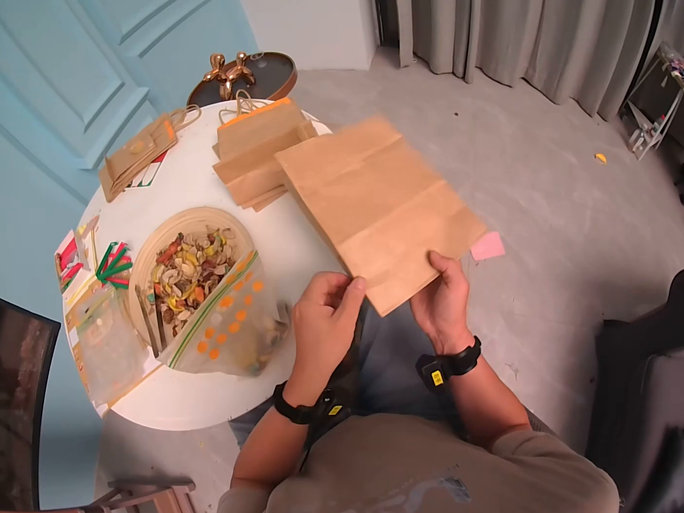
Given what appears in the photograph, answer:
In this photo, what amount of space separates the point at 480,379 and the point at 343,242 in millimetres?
284

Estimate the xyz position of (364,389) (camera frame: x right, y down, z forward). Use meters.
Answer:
(0.053, 0.286, 0.603)

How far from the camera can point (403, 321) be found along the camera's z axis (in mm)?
557

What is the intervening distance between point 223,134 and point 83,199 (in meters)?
0.672

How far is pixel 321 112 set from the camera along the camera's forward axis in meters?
1.612

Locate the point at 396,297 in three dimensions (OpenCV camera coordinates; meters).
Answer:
(0.072, 0.053, 0.386)

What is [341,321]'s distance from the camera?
354 millimetres

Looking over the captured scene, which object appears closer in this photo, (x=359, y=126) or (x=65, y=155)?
(x=359, y=126)

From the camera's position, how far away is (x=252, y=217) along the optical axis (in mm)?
589

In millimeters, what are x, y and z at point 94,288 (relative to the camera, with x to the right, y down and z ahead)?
(-636, 88, 576)

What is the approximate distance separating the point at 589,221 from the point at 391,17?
1.741m

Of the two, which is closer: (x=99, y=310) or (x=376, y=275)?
(x=376, y=275)

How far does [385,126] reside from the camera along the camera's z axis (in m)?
0.457

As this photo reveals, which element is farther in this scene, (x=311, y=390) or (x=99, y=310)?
(x=99, y=310)

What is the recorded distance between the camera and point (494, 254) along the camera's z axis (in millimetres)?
1088

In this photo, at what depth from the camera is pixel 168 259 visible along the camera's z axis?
48.2cm

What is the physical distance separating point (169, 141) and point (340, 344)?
76.8 centimetres

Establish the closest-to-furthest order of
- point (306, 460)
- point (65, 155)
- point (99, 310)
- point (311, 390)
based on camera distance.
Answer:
point (311, 390)
point (306, 460)
point (99, 310)
point (65, 155)

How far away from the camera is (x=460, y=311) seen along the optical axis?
37.4cm

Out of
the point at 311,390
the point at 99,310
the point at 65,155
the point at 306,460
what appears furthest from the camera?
the point at 65,155

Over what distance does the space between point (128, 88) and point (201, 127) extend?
1.544ft

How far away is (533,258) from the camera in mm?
1072

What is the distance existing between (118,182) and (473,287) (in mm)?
1281
